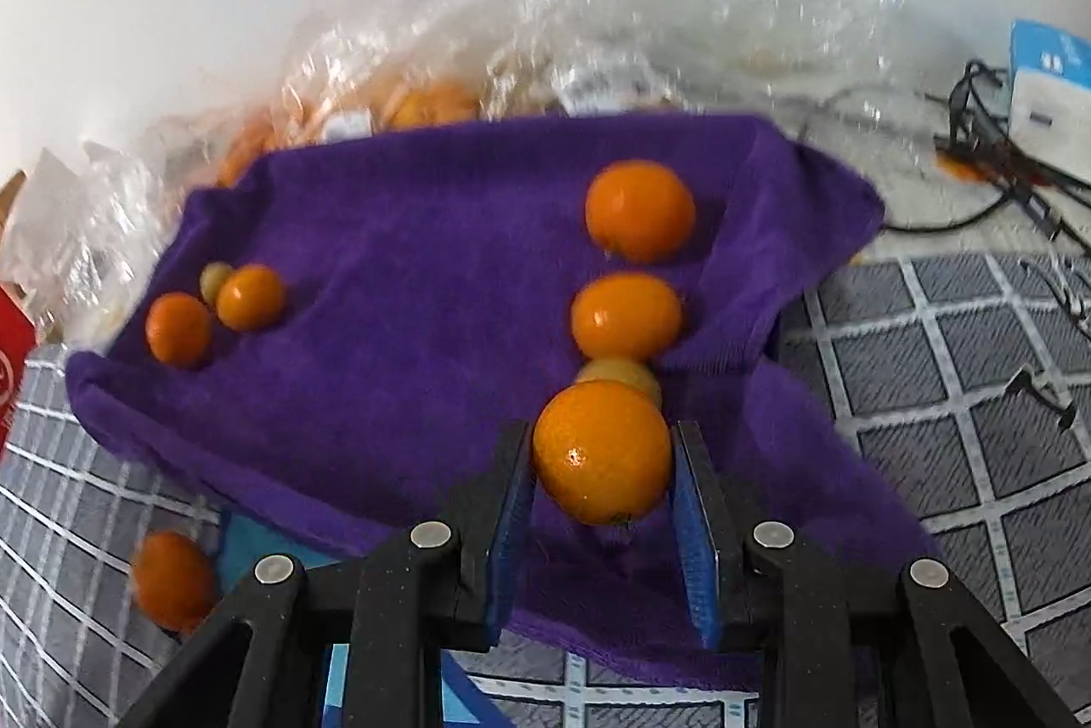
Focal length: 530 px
Operator: To grasp the round orange fruit @ column 602, row 443, what opening width is needed? (in meters)
Robot: It's about 0.029 m across.
Operator: Which one is deeper in the image, the round orange fruit @ column 602, row 443 or the purple towel?
Robot: the purple towel
Operator: From the camera, how far is the larger orange @ column 626, row 316? (in meters)
Robot: The camera is 0.164 m from the larger orange @ column 626, row 316.
